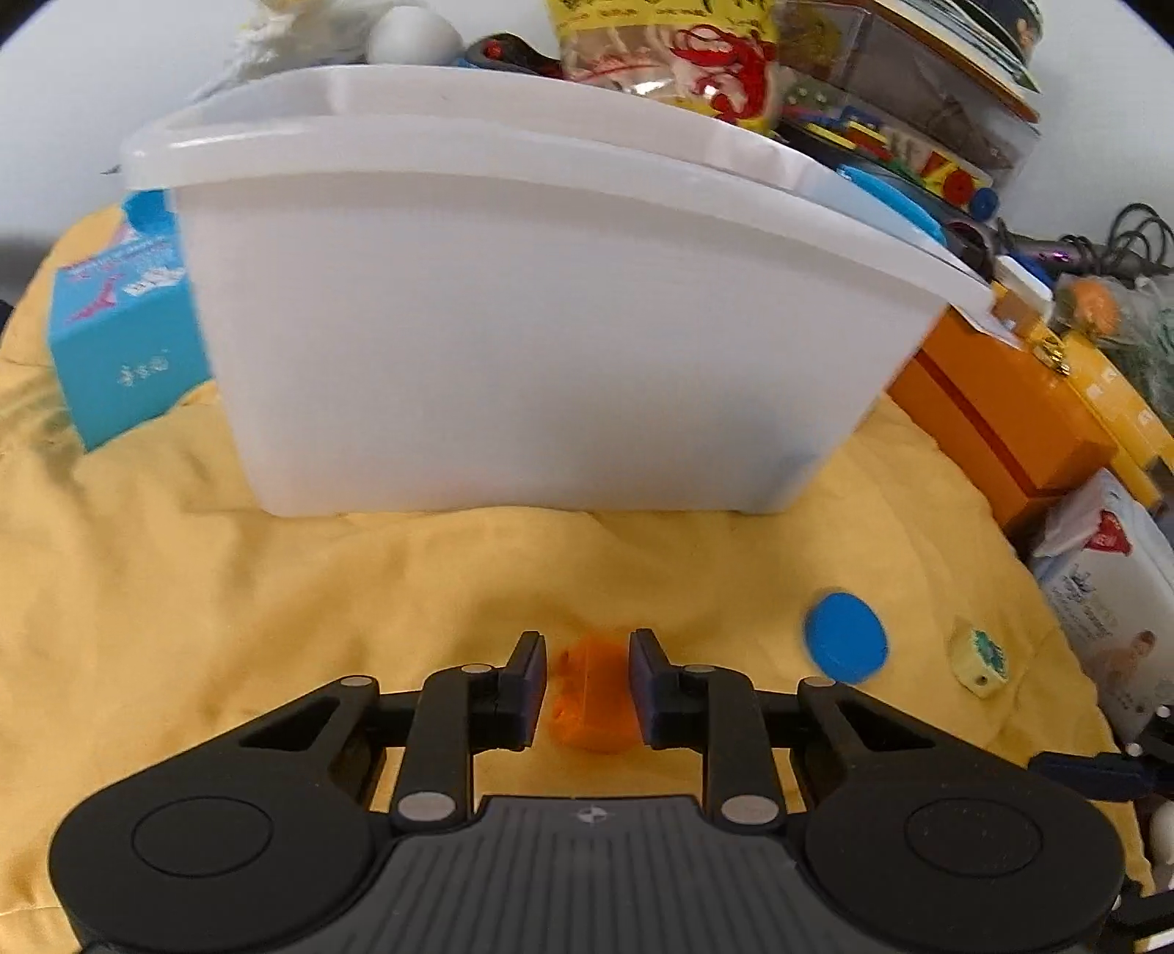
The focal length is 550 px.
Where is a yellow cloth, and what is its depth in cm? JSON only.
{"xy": [221, 588], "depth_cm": 14.7}
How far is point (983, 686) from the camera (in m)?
0.200
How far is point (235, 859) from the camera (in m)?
0.044
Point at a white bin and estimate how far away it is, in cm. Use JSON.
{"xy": [514, 331], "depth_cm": 14.2}
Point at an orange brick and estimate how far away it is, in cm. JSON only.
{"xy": [591, 698], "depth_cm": 15.0}
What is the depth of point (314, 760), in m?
0.066
